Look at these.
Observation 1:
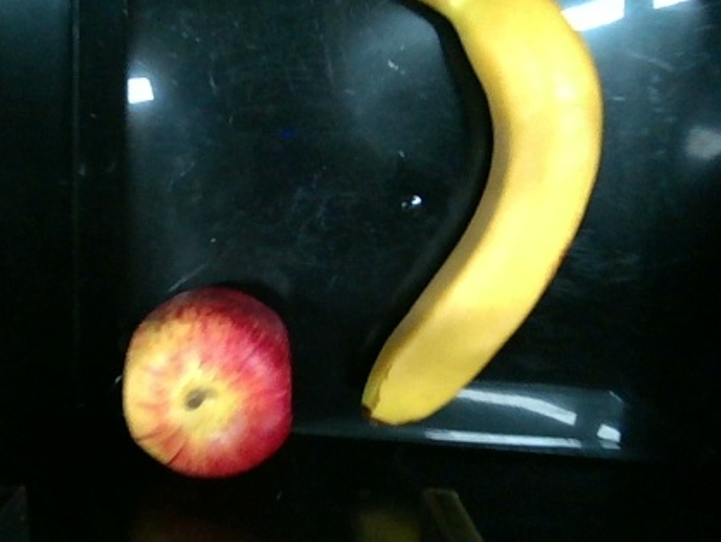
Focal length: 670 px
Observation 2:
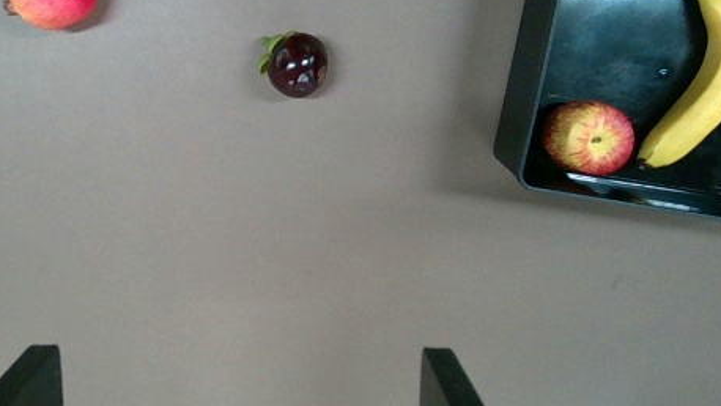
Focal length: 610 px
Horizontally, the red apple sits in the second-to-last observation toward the left.
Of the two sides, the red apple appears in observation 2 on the right.
